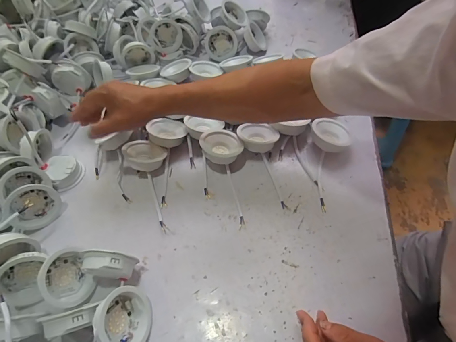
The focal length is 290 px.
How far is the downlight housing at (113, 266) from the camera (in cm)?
36.6
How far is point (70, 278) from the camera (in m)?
0.357
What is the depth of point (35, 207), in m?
0.419
